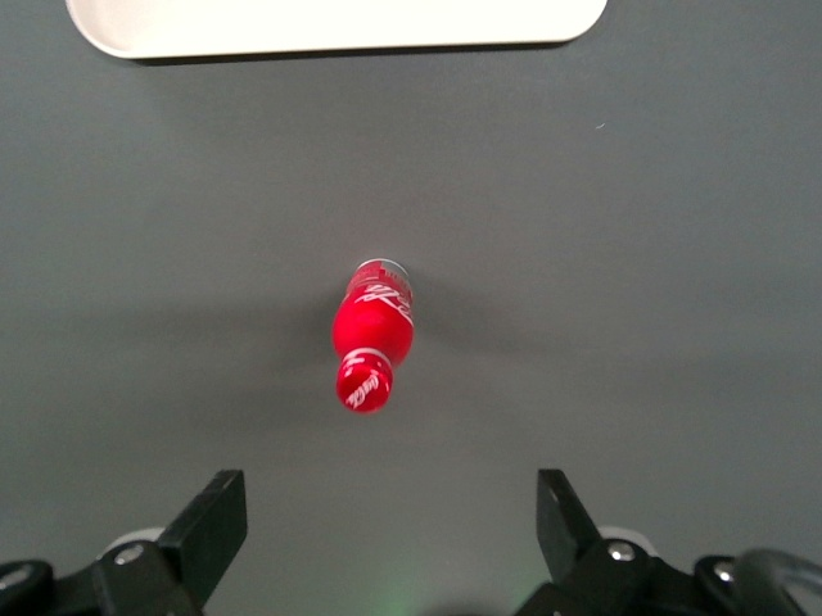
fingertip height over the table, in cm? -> The tips are 27.9 centimetres up.
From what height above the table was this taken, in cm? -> It's 40.9 centimetres up.
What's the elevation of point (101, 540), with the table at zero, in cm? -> Its height is 0.0 centimetres.
